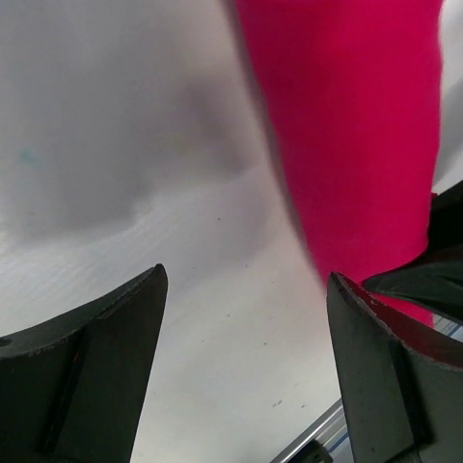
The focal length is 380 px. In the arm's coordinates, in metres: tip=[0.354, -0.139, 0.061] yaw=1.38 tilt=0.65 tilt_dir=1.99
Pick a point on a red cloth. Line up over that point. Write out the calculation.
Red cloth: at (349, 69)
Going straight down, the gripper lands at: (196, 225)
Gap right in the picture ~ 0.058 m
Gap up in the picture ~ 0.072 m
Picture right, in the arm's axes = (cos(yaw), sin(yaw)) = (cos(1.38), sin(1.38)) = (0.190, 0.982)
Picture up, in the arm's axes = (-sin(yaw), cos(yaw)) = (-0.982, 0.190)
Move = gap right * picture right + gap up * picture up = 0.058 * (0.190, 0.982) + 0.072 * (-0.982, 0.190) = (-0.060, 0.071) m
Target = tip + move = (0.354, -0.139) + (-0.060, 0.071) = (0.294, -0.068) m
Length of the move = sqrt((-0.060)**2 + 0.071**2) = 0.093 m
Lined up to begin with (within 0.02 m)? 0.093 >= 0.02, so no
